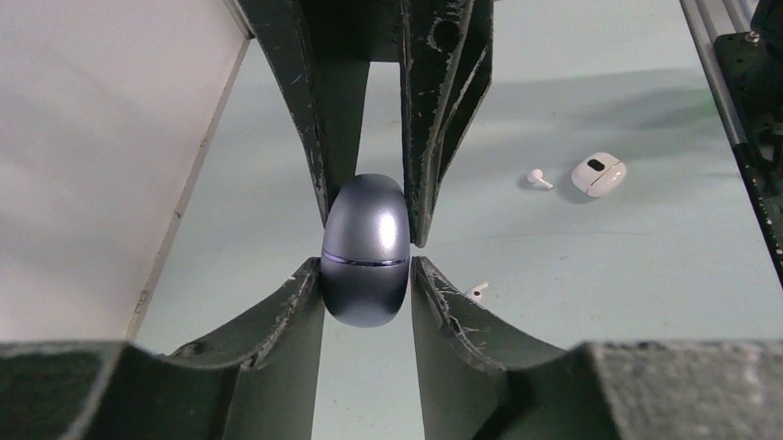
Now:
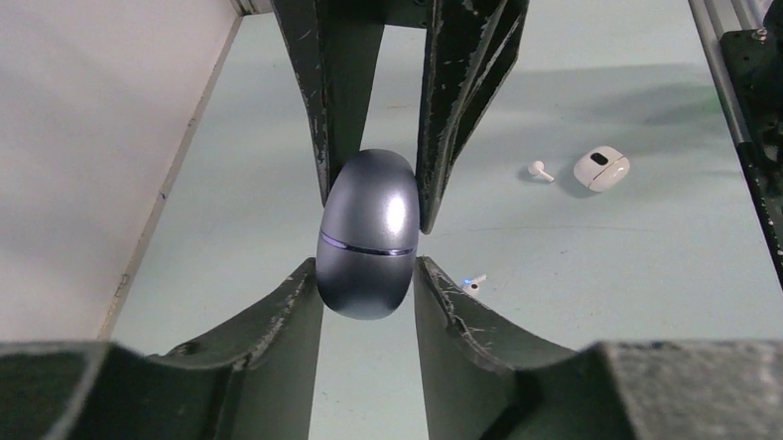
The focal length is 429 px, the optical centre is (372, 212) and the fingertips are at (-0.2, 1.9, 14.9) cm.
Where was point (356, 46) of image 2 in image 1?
[345, 83]
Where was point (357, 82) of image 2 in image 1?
[348, 115]
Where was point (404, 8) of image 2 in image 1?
[385, 45]
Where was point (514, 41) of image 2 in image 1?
[485, 67]
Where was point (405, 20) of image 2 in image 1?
[387, 55]
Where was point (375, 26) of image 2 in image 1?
[361, 63]
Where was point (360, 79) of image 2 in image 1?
[350, 112]
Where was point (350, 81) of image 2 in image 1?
[341, 114]
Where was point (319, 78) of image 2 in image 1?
[311, 116]
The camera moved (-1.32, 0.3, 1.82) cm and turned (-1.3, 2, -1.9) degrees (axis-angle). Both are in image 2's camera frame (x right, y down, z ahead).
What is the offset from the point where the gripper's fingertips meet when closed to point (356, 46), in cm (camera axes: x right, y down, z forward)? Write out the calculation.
In image 1: (345, 83)
Lens distortion: small
Corrected for the turn = (345, 83) rotated by (1.3, -2, 1.9) degrees = (334, 71)
Disparity in y = 71 - 46 = 25 px
Pixels from centre = 71 - 212 = -141 px
Depth = (focal length · move down - pixels from centre · move ahead) / disparity = (429 · 0.3 - (-141) · 1.82) / 25 = (128.7 - (-256.62)) / 25 = 385.32 / 25 = 15.4 cm
Right of the camera = (x - centre x) · depth / focal length = (356 - 372) · 15.4 / 429 = -0.6 cm
Down from the camera = (y - centre y) · depth / focal length = (46 - 212) · 15.4 / 429 = -6.0 cm
From the fingertips = (right, down, depth) - fingertips = (-0.6, -6.0, 15.4) - (-0.2, 1.9, 14.9) = (-0.4, -7.9, 0.5) cm
If I closed now, would that point be between the fingertips? no
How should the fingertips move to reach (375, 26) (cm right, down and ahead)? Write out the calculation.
In image 1: (361, 63)
Lens distortion: small
Corrected for the turn = (361, 63) rotated by (1.3, -2, 1.9) degrees = (351, 51)
Disparity in y = 51 - 26 = 25 px
Pixels from centre = 51 - 212 = -161 px
Depth = (focal length · move down - pixels from centre · move ahead) / disparity = (429 · 0.3 - (-161) · 1.82) / 25 = (128.7 - (-293.02)) / 25 = 421.72 / 25 = 16.9 cm
Right of the camera = (x - centre x) · depth / focal length = (375 - 372) · 16.9 / 429 = 0.1 cm
Down from the camera = (y - centre y) · depth / focal length = (26 - 212) · 16.9 / 429 = -7.3 cm
From the fingertips = (right, down, depth) - fingertips = (0.1, -7.3, 16.9) - (-0.2, 1.9, 14.9) = (0.3, -9.2, 2.0) cm
If I closed now, would that point be between the fingertips? no
